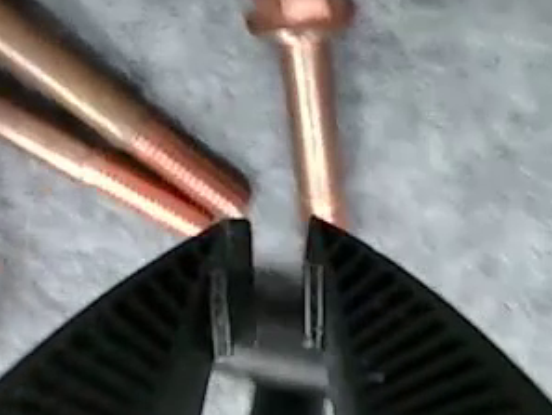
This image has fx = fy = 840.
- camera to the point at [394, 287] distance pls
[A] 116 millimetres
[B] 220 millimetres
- A
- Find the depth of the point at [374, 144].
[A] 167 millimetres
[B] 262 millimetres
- A
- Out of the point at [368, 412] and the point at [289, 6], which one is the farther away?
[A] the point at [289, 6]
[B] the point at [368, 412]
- A
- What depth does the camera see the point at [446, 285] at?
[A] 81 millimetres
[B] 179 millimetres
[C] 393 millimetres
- B
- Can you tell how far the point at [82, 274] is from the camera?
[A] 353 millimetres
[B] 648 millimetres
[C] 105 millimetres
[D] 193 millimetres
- D
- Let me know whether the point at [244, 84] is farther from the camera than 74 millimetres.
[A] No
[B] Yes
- B
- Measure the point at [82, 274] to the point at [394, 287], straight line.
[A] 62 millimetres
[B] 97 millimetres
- B
